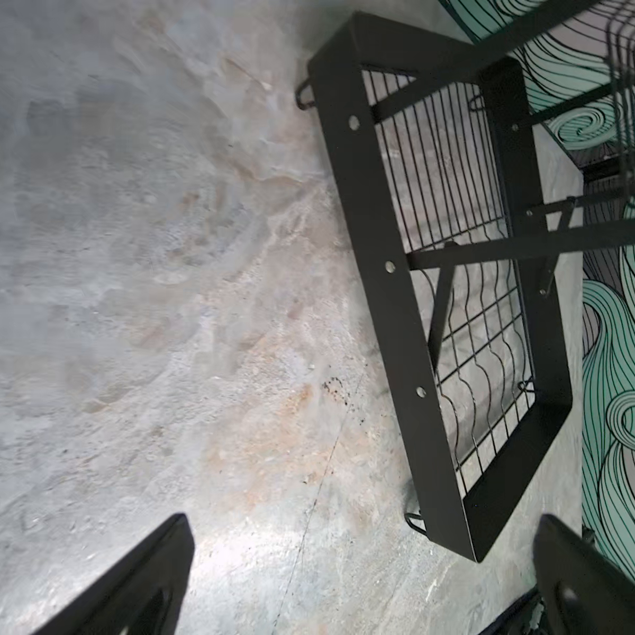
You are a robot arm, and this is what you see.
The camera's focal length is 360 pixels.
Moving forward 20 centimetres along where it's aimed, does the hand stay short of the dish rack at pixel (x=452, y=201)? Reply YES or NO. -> YES
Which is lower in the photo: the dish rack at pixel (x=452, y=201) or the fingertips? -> the fingertips
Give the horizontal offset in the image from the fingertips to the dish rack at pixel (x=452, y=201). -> right by 10.3 centimetres
